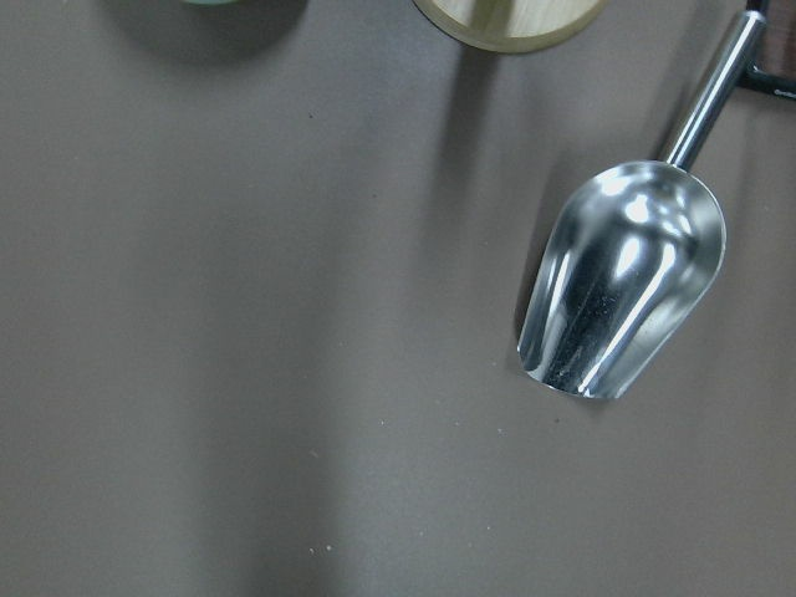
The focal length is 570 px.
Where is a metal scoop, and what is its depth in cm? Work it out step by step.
Position in the image: (634, 251)
Edge pixels: (612, 169), (721, 254)
Apparent size = √((721 − 612)² + (254 − 169)²) = 138 px
Actual size ≈ 8.1 cm
Depth = focal length × actual size ÷ apparent size = 570 × 8.1 ÷ 138 = 33.5 cm
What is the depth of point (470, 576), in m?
0.37
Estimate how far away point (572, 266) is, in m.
0.35
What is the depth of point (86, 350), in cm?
36.3
